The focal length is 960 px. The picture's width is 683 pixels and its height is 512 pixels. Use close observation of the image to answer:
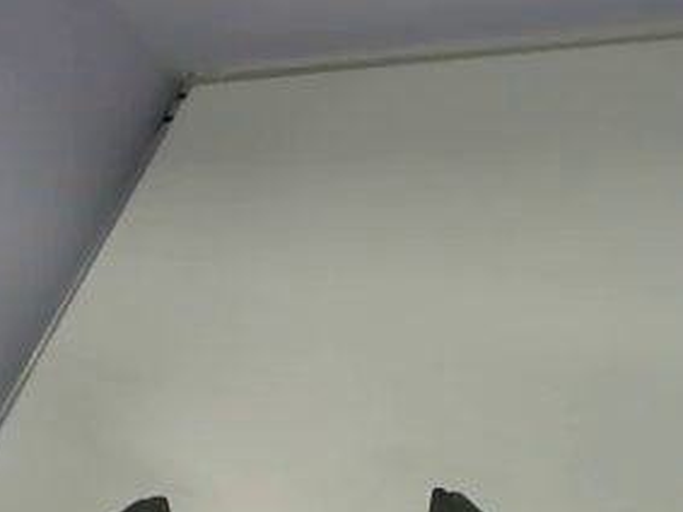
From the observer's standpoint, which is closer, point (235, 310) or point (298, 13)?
point (235, 310)

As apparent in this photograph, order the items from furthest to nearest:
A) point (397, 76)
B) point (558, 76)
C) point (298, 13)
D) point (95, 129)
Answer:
1. point (95, 129)
2. point (298, 13)
3. point (397, 76)
4. point (558, 76)

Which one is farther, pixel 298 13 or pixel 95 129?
pixel 95 129

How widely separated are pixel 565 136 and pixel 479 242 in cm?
9.4

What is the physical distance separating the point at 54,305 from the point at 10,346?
0.197 ft

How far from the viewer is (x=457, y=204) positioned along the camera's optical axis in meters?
0.68

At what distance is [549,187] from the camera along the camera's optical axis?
0.64 meters

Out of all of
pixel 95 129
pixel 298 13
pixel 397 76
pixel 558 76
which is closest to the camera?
pixel 558 76

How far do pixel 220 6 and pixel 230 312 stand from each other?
1.061 feet

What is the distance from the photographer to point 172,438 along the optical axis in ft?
2.27

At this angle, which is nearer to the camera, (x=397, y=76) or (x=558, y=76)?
(x=558, y=76)

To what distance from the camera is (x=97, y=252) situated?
905 millimetres

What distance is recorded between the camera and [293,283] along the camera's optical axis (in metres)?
0.72

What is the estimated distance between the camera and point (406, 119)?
2.496 ft

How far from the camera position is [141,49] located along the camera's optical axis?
3.272ft

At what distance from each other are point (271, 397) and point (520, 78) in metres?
0.29

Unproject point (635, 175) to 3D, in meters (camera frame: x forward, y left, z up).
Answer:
(0.609, -0.184, 0.049)

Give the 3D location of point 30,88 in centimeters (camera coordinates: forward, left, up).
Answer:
(90.6, 28.8, 15.3)

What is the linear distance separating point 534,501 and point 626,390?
0.262 feet

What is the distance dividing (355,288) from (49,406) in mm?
301

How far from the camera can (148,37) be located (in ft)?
3.29

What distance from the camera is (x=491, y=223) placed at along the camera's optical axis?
649 millimetres

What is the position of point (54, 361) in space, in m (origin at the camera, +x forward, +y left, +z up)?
(0.830, 0.252, -0.093)
